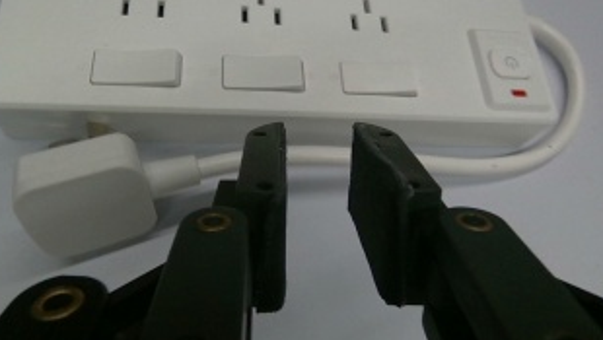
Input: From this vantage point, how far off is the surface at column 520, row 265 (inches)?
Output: ~2.6 in.
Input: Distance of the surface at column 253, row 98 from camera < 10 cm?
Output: No.
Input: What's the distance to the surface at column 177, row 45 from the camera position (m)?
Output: ~0.149 m.
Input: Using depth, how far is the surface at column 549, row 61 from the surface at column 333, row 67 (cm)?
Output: ~12.8 cm.
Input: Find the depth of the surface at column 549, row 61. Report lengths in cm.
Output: ~21.5 cm.
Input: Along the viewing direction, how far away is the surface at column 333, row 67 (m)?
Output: ~0.159 m.
